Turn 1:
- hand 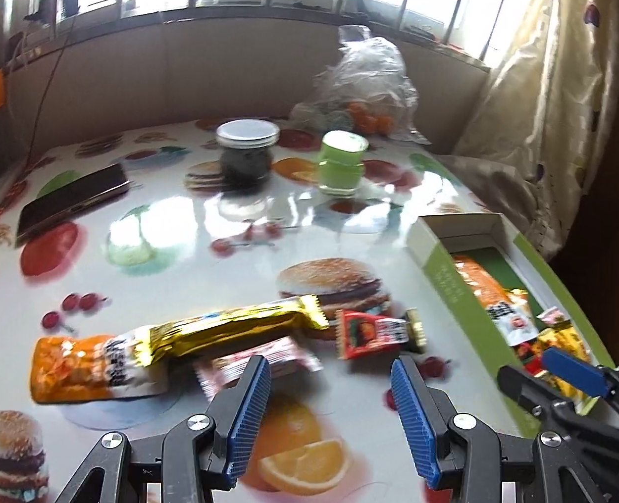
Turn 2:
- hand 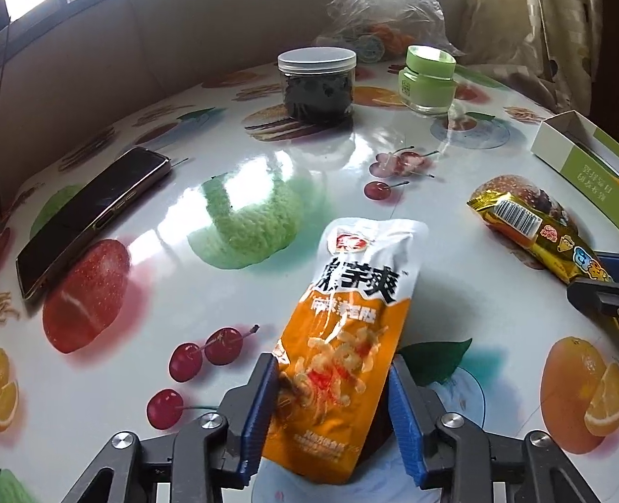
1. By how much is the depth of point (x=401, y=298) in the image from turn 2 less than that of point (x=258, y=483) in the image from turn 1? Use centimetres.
2.5 cm
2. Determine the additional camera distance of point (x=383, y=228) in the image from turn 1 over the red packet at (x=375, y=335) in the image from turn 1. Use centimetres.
11.8 cm
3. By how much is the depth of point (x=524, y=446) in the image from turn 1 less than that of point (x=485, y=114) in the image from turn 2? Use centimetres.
22.7 cm
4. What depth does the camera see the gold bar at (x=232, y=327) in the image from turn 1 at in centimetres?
19.0 cm
